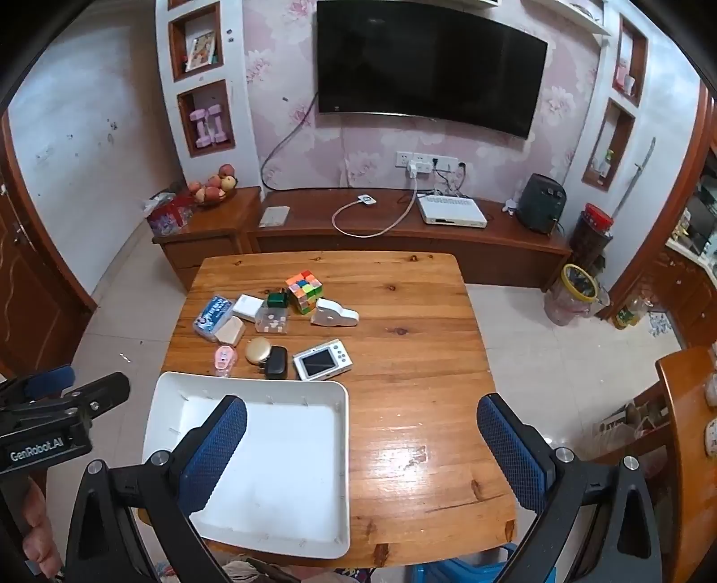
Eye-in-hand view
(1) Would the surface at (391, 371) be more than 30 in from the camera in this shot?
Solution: No
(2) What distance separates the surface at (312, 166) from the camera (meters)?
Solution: Estimated at 1.297 m.
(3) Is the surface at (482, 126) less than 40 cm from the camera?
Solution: No
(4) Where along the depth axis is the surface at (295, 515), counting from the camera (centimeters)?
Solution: 31.8 cm, roughly.
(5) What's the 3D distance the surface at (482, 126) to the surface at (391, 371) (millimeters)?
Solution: Roughly 1278 mm in a straight line.
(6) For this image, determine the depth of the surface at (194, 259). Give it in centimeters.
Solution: Somewhere near 114.3 cm.
